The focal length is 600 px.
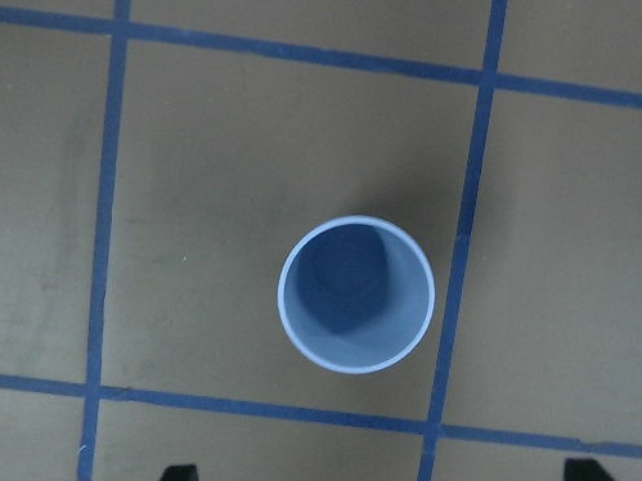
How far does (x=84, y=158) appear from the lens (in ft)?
1.28

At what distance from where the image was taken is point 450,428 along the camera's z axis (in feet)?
1.36

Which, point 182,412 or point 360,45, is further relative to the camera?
point 182,412

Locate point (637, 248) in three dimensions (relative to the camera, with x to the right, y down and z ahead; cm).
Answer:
(21.3, 0.6, 39.9)

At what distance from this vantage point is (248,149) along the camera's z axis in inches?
15.33

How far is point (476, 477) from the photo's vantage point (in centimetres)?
41.8

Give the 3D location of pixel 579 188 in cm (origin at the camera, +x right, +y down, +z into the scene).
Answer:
(17.1, -3.4, 39.4)

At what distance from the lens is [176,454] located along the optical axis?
1.360ft

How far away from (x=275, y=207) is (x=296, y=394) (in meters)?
0.13

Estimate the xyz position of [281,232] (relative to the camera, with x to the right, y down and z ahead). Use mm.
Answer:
(-26, -5, 396)

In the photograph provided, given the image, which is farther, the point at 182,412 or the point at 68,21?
the point at 182,412

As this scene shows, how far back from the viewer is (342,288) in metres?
0.40

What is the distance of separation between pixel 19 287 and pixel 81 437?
4.39 inches

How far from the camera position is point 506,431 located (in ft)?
1.36

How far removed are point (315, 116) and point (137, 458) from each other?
10.41 inches

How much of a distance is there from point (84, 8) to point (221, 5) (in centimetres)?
8.5

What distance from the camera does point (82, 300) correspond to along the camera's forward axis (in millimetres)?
401

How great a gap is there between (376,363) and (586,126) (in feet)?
0.70

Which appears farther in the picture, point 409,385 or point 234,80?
point 409,385

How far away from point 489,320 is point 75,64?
0.32 metres

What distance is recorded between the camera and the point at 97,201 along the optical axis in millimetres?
393
